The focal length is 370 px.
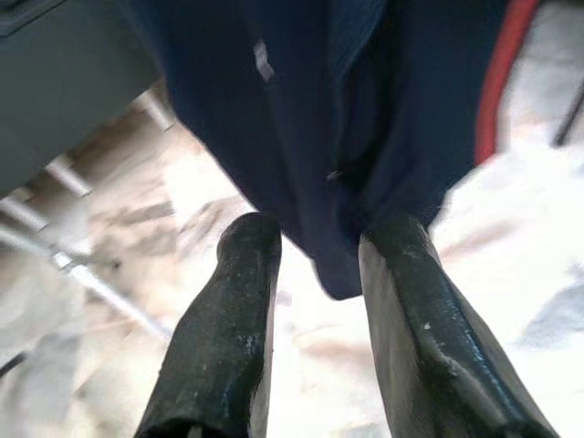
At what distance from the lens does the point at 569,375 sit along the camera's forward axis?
24.84 inches

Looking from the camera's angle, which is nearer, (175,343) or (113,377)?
(175,343)

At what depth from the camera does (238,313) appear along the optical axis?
0.061 metres

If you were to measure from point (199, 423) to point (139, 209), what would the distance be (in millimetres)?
1227

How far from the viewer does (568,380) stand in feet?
2.061

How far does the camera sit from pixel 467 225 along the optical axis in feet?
2.709

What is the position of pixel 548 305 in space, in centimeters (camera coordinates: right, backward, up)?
(49.3, -69.8, -16.1)

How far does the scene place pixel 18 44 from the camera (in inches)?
35.77

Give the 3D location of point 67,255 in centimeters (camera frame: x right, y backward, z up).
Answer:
(-48.4, -78.1, -7.5)

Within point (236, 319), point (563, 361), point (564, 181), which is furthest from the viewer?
point (564, 181)

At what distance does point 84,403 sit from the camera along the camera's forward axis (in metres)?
0.865

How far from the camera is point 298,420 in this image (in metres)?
0.707

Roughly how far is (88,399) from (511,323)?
3.126ft

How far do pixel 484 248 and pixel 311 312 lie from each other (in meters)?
0.403

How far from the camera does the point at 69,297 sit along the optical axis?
1.067 m

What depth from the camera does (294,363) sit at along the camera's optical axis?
77.3cm

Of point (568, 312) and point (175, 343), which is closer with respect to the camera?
point (175, 343)

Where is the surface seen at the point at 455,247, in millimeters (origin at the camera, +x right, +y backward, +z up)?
(361, -806, -59)

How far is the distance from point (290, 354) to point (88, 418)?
0.503 meters

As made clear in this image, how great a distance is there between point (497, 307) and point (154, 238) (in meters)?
0.911

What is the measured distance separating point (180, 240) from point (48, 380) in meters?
0.479

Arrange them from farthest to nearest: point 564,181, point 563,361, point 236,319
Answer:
point 564,181 → point 563,361 → point 236,319
